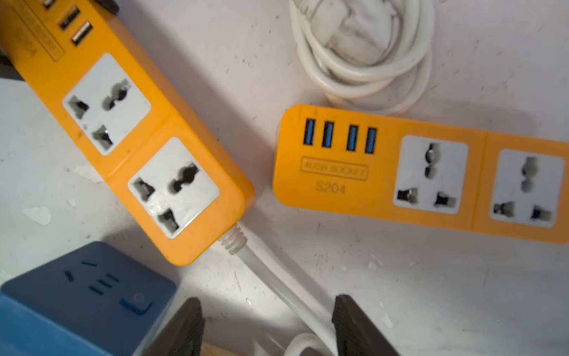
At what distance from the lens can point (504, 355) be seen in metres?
0.168

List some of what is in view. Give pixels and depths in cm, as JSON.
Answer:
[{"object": "blue cube", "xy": [78, 308], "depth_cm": 9.9}, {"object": "orange strip", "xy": [136, 120], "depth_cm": 11.2}]

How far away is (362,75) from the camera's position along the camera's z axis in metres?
0.129

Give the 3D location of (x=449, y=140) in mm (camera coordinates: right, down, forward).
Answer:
(83, -18, 128)

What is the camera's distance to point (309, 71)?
0.139m

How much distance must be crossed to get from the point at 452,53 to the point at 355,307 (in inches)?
6.08

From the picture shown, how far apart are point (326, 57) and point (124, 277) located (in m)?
0.161

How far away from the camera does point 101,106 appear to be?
0.364ft

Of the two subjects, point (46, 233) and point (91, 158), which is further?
point (46, 233)

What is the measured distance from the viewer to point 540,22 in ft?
0.519

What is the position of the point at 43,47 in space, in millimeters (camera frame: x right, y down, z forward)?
(-120, -60, 109)

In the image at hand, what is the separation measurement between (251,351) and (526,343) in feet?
0.591

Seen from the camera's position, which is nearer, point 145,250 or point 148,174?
point 148,174

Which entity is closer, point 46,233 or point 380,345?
point 380,345

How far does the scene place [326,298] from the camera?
158mm

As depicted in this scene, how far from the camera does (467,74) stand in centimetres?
15.6

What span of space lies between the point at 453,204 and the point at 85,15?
0.203m

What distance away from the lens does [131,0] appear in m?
0.137
